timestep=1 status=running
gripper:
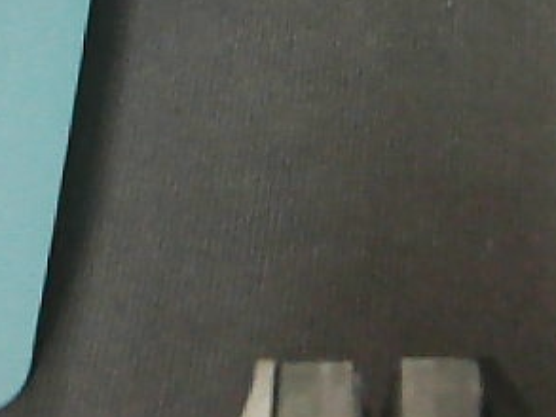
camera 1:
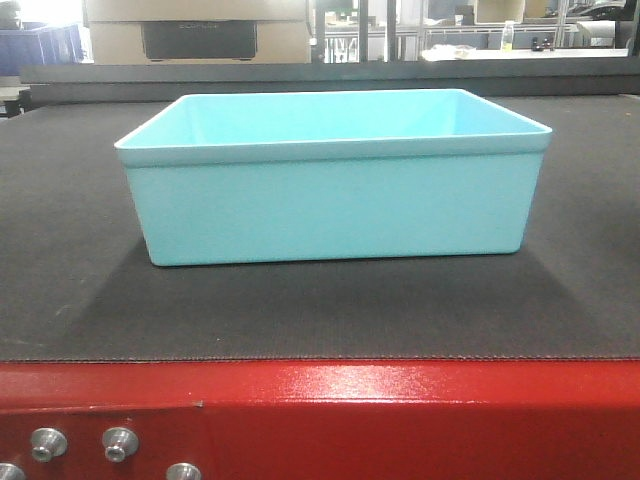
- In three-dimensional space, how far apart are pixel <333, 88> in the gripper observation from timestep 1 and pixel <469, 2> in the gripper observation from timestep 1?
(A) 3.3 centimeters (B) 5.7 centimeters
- B
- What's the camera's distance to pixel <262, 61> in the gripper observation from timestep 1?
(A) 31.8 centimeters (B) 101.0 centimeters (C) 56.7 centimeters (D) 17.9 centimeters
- A
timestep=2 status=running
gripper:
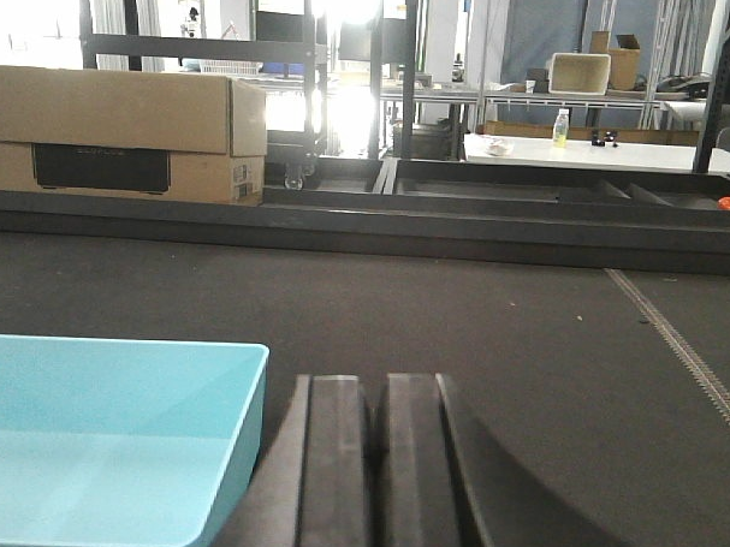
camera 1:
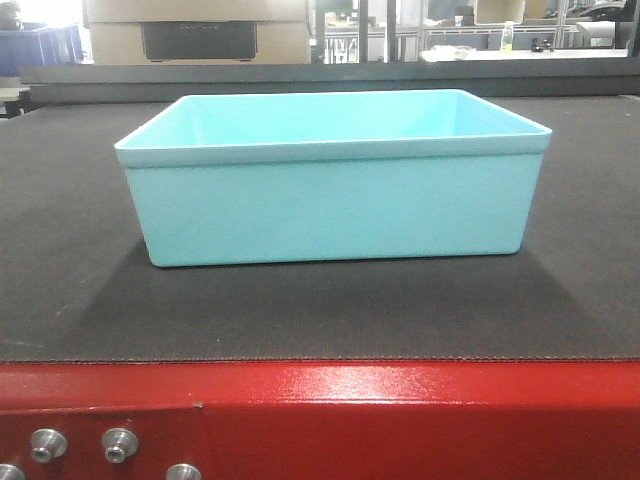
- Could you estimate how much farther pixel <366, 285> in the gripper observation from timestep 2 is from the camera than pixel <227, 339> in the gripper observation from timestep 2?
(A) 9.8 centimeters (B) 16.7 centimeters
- B
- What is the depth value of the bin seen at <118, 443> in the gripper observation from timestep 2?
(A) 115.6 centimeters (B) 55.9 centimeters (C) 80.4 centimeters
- B
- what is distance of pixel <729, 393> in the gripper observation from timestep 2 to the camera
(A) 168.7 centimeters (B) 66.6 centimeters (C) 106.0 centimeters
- B
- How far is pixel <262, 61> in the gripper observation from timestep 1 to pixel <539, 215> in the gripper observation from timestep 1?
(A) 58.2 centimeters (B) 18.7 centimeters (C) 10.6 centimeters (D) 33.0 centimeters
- C
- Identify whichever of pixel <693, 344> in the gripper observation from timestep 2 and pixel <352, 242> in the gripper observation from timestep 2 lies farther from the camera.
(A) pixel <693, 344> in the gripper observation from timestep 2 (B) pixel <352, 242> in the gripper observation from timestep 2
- B
